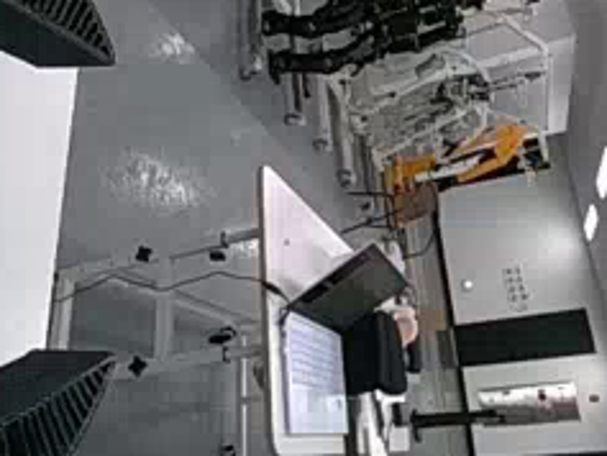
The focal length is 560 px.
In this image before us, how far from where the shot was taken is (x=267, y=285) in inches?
43.05

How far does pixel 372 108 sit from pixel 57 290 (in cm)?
399.0

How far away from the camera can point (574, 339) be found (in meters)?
7.871

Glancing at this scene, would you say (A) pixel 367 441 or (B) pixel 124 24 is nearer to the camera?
(A) pixel 367 441

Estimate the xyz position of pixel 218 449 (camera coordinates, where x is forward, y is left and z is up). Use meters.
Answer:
(2.152, 0.321, -0.842)

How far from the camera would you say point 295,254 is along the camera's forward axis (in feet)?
4.243

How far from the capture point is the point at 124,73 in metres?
2.052

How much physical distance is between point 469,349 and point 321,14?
6.443 metres

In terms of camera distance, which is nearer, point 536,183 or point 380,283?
point 380,283

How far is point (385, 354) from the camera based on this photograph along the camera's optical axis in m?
1.393

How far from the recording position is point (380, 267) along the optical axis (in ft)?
3.969

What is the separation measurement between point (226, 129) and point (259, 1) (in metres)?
0.926

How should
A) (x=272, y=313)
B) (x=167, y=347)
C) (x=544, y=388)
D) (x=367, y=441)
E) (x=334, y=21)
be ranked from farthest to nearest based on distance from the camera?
1. (x=544, y=388)
2. (x=334, y=21)
3. (x=367, y=441)
4. (x=167, y=347)
5. (x=272, y=313)

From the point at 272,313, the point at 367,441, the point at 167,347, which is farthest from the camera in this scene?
the point at 367,441

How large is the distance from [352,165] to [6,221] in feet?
14.091

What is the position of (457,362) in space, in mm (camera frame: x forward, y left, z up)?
(8340, -2290, -2001)

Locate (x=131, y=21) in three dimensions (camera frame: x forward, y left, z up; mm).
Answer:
(2151, 673, 810)

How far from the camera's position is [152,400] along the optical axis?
1827 mm

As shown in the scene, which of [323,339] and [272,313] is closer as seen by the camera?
[272,313]

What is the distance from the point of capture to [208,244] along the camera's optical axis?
4.305 feet

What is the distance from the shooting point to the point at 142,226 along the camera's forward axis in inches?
78.44

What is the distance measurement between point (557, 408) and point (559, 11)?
5.311 meters

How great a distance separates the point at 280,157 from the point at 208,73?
2.787ft
